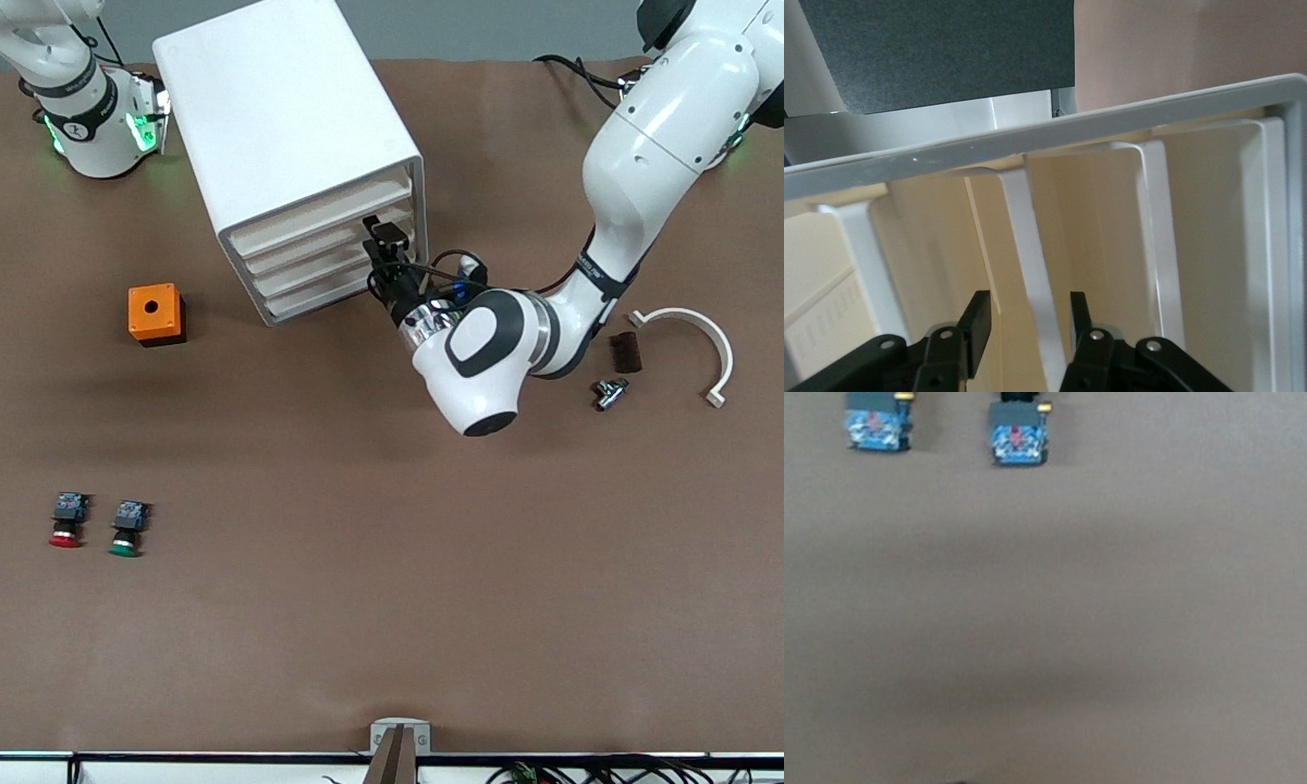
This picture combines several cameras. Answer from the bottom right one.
- Depth of the point at (831, 473) from the viewer?
- about 538 millimetres
- distance from camera to the red button at (1014, 398)?
- about 484 millimetres
- Range to the point at (840, 611)?
- about 558 millimetres
- How far does the camera sit from the point at (1261, 493)?
- about 489 millimetres
- What's the spatial distance between the point at (1118, 726) and the red button at (1014, 398)?
- about 251 millimetres
